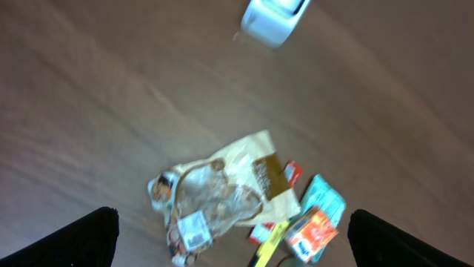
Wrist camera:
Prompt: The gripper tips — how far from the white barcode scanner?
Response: Around 40.1cm

